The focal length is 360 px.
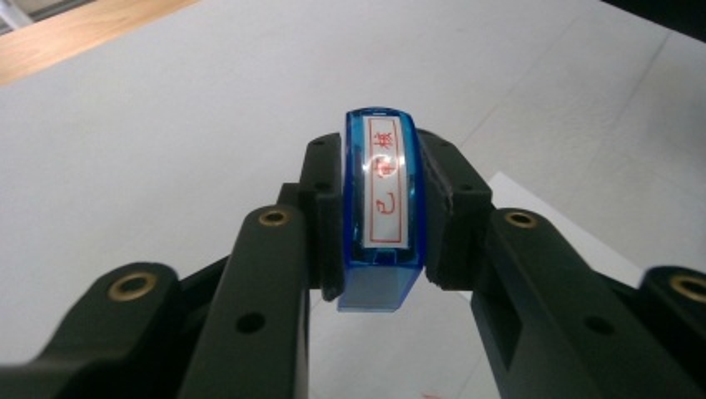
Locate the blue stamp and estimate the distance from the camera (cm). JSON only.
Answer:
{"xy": [382, 206], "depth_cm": 9.9}

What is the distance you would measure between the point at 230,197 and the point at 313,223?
6.93 inches

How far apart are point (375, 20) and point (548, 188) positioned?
24.2cm

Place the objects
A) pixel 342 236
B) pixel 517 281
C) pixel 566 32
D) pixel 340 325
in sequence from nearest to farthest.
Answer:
pixel 517 281, pixel 342 236, pixel 340 325, pixel 566 32

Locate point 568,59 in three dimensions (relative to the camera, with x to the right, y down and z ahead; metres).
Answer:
(0.228, -0.147, 0.375)

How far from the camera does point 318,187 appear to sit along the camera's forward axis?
0.289 feet

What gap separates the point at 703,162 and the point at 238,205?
1.278 ft

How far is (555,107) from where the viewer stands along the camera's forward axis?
0.331 meters

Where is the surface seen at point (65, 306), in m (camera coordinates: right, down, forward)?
(-0.158, 0.060, 0.197)

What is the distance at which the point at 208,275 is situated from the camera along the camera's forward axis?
0.076 m

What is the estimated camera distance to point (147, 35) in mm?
332

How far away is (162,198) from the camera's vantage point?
0.241 meters

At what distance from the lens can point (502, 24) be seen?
39.8 centimetres

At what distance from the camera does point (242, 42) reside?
33.9 cm

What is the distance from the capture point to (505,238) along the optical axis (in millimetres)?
72

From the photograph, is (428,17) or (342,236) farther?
(428,17)

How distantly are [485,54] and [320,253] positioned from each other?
1.150 ft

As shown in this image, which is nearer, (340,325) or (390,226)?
(390,226)
